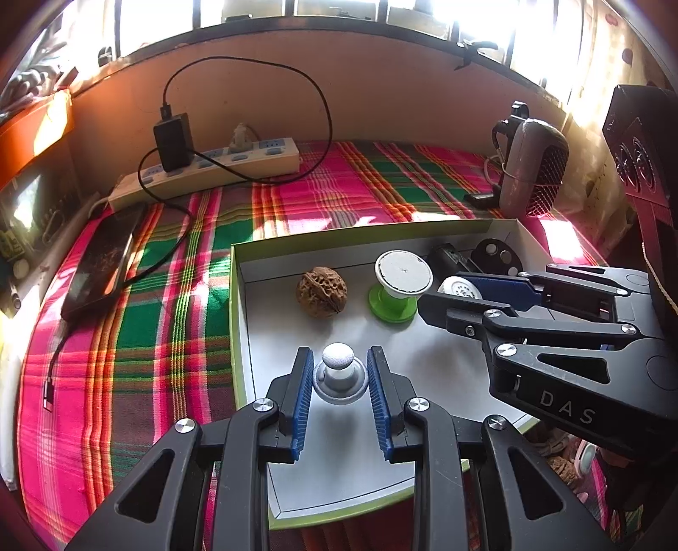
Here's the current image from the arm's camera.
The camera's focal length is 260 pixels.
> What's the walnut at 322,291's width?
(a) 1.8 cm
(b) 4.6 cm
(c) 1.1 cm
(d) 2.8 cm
(d) 2.8 cm
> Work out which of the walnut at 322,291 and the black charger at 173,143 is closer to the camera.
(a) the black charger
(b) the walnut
(b) the walnut
